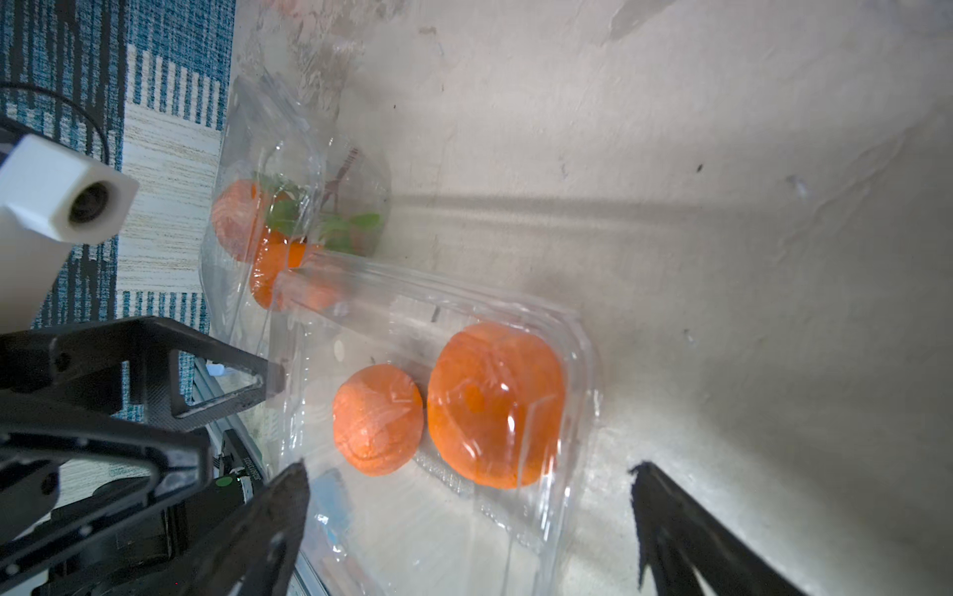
(1) The container at column 415, row 530: how do the jaws need to move on all three axes to get there? Reply in plain English.
Solution: The fingertips will meet the container at column 415, row 530 after a gripper-frame move of 3.7 cm left, 13.6 cm down and 6.8 cm forward.
(2) which way to nudge the arm for the orange at column 378, row 404, left or right
Reply in plain English.
Solution: For alignment with the orange at column 378, row 404, the direction of travel is left.
(3) Is the orange at column 378, row 404 still farther away than 6 cm along the line the tool tip is pointing?
Solution: Yes
